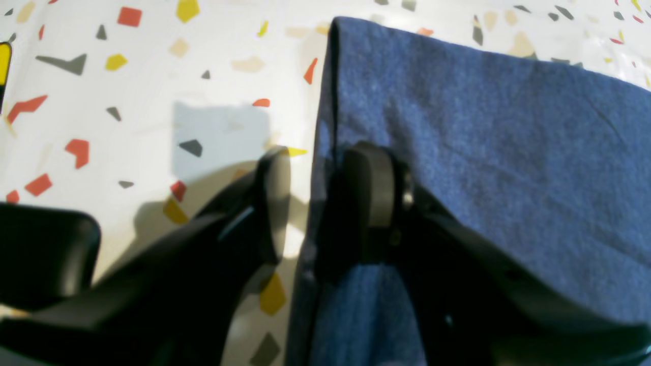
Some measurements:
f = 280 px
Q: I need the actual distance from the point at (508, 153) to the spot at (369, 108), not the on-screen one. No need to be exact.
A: The distance separating the point at (508, 153) and the spot at (369, 108) is roughly 3 in.
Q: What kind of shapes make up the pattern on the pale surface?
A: Irregular angular chips
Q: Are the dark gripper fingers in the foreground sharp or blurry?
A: Blurry
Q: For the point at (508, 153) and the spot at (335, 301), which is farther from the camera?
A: Comparing the spot at (335, 301) and the point at (508, 153), the more distant object is the point at (508, 153).
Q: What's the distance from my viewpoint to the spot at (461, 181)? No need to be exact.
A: Measured from the camera, the spot at (461, 181) is 5 in away.
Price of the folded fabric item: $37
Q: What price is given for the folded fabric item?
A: $37
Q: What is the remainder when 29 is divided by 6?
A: The remainder is 5.
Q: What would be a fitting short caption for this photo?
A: Gripper over folded blue fabric
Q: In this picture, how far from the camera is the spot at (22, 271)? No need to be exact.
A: The spot at (22, 271) has a depth from the camera of 4 in.
